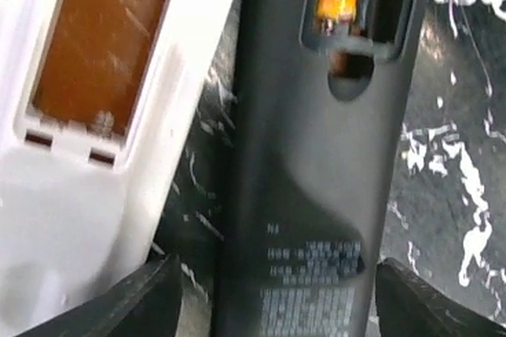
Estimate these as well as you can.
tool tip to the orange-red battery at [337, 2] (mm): 71
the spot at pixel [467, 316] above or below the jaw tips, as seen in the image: below
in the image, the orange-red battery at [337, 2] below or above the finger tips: above
